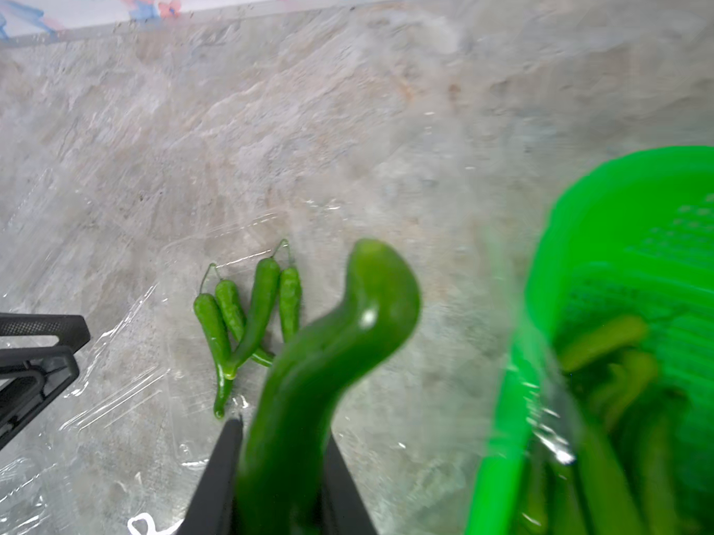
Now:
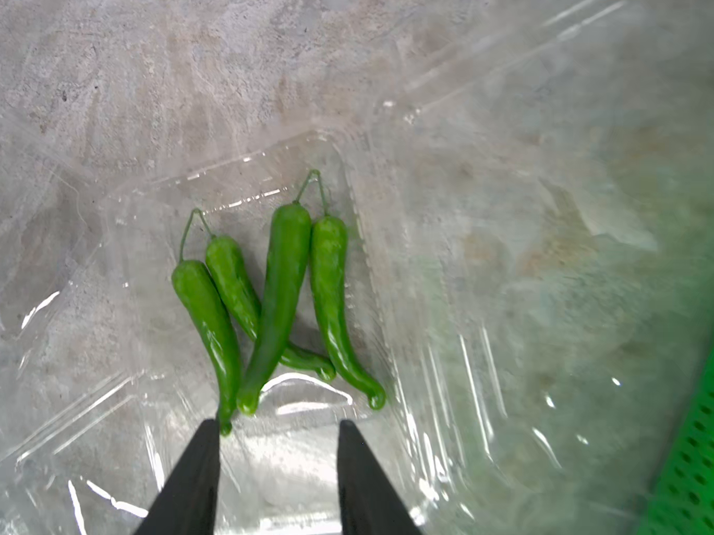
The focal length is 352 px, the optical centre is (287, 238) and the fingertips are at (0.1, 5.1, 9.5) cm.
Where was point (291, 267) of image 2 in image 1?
[265, 296]
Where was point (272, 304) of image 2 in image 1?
[252, 318]
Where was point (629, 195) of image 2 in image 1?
[475, 253]
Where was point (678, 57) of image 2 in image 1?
[494, 173]
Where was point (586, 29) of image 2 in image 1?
[441, 159]
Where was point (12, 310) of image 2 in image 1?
[89, 333]
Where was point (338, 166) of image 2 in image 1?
[300, 237]
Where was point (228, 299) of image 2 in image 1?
[226, 317]
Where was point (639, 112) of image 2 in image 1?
[477, 204]
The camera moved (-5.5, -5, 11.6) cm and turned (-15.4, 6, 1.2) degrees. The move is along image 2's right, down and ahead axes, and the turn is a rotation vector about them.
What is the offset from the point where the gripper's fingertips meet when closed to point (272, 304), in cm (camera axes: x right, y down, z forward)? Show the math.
Same point in image 1: (252, 318)
Lens distortion: small
Without the rotation = (252, 318) rotated by (15.4, -6, -1.2) degrees = (216, 224)
Parallax in y = 224 - 304 = -80 px
Pixels from centre = 224 - 238 = -14 px
Depth = (focal length * move down - pixels from centre * move ahead) / parallax = (352 * (-5) - (-14) * 11.6) / (-80) = (-1760 - (-162.4)) / (-80) = -1597.6 / (-80) = 20.0 cm
Right of the camera ~ -0.9 cm
Down from the camera ~ 3.5 cm
From the fingertips = (right, down, depth) - fingertips = (-0.9, 3.5, 20.0) - (0.1, 5.1, 9.5) = (-1.0, -1.6, 10.5) cm
Is that point where the fingertips would close? no
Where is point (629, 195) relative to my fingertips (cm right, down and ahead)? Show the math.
Same point in image 1: (475, 253)
Lens distortion: small
Without the rotation = (475, 253) rotated by (15.4, -6, -1.2) degrees = (433, 155)
Parallax in x = 433 - 629 = -196 px
Pixels from centre = 433 - 287 = 146 px
Depth = (focal length * move right - pixels from centre * move ahead) / parallax = (352 * (-5.5) - 146 * 11.6) / (-196) = (-1936 - 1693.6) / (-196) = -3629.6 / (-196) = 18.5 cm
Right of the camera ~ 18.1 cm
Down from the camera ~ -2.1 cm
From the fingertips = (right, down, depth) - fingertips = (18.1, -2.1, 18.5) - (0.1, 5.1, 9.5) = (18.0, -7.2, 9.0) cm
Is that point where the fingertips would close? no
